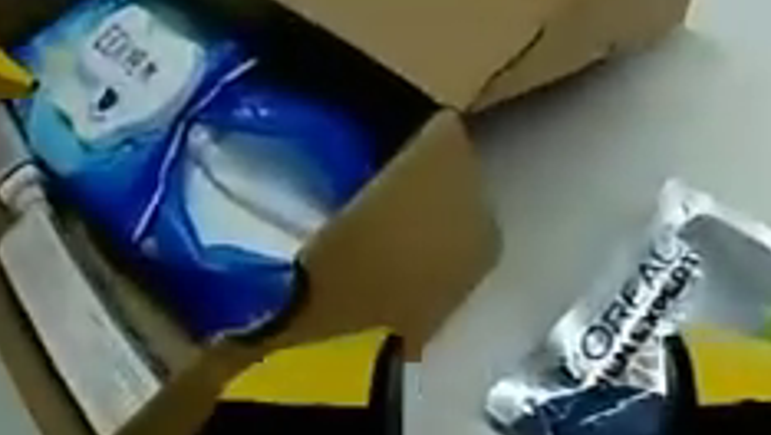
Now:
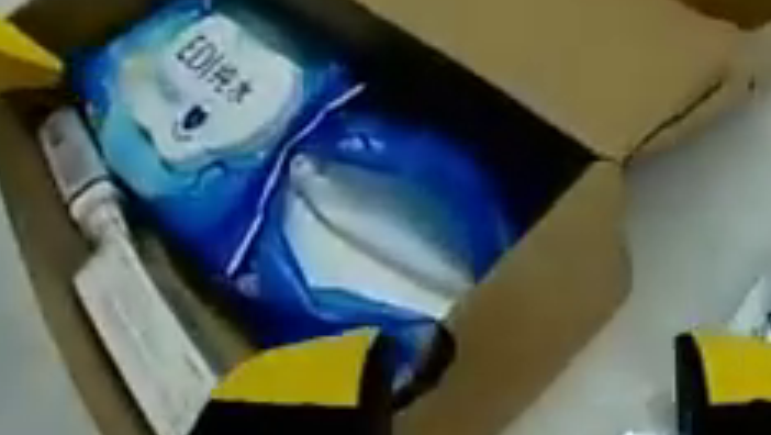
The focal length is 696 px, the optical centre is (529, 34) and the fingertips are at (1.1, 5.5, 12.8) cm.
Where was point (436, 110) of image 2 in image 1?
[317, 79]
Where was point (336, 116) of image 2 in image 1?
[231, 89]
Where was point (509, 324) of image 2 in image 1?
[364, 269]
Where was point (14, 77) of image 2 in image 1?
out of view
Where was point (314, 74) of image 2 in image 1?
[213, 52]
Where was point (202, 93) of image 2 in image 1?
[115, 77]
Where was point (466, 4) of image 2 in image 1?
out of view
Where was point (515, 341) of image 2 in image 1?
[376, 285]
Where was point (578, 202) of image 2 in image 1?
[424, 151]
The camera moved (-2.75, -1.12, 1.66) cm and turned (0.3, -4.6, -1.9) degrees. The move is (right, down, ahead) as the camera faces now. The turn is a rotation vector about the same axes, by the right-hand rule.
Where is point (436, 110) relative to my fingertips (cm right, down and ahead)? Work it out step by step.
Match in image 1: (317, 79)
Lens distortion: too large to triangulate
Estimated depth ≈ 24.1 cm
Right of the camera = (x − centre x) × depth ÷ focal length = (436 − 529) × 24.1 ÷ 696 = -3.2 cm
Down from the camera = (y − centre y) × depth ÷ focal length = (110 − 34) × 24.1 ÷ 696 = 2.6 cm
From the fingertips = (right, down, depth) − fingertips = (-3.2, 2.6, 24.1) − (1.1, 5.5, 12.8) = (-4.3, -2.9, 11.3) cm
Would the fingertips close on that exact spot? no
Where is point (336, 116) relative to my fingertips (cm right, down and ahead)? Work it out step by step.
Match in image 1: (231, 89)
Lens distortion: too large to triangulate
Estimated depth ≈ 25.6 cm
Right of the camera ≈ -7.3 cm
Down from the camera ≈ 3.1 cm
From the fingertips = (right, down, depth) − fingertips = (-7.3, 3.1, 25.6) − (1.1, 5.5, 12.8) = (-8.4, -2.4, 12.8) cm
Would the fingertips close on that exact spot? no
